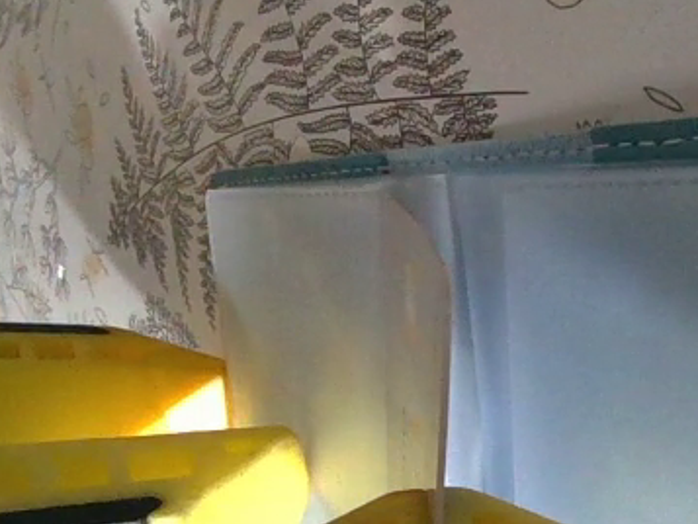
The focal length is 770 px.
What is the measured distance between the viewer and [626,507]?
3.82 inches

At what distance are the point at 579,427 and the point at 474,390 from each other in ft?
0.06

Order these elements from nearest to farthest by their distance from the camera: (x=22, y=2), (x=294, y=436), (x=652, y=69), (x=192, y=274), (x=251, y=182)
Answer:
(x=652, y=69), (x=294, y=436), (x=251, y=182), (x=192, y=274), (x=22, y=2)

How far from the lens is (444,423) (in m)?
0.12

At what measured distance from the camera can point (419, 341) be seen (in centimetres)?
12.5

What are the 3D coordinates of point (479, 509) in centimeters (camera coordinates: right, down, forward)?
(1.5, 2.7, 8.4)

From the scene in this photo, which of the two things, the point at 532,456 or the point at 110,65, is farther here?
the point at 110,65

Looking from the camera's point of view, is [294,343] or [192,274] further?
[192,274]

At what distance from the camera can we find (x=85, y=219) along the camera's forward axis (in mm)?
252

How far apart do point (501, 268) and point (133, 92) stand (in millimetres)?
135

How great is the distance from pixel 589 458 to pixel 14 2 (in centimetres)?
26.0

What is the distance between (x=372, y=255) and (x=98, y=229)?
0.14m

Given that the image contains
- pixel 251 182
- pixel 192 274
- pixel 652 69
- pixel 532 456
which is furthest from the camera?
pixel 192 274

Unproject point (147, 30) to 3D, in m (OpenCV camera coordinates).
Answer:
(-0.050, -0.058, 0.196)

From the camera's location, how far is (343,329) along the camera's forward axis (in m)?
0.14

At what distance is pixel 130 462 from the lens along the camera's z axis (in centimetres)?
12.5

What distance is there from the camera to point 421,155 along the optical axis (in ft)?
0.41

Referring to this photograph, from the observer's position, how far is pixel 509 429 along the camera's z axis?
0.11 metres

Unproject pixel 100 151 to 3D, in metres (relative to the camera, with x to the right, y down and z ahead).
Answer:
(-0.073, -0.033, 0.233)

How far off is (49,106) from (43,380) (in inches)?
5.28

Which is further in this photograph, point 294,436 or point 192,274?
point 192,274

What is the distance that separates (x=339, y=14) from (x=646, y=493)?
0.09 m

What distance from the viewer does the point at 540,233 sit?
10.2 centimetres
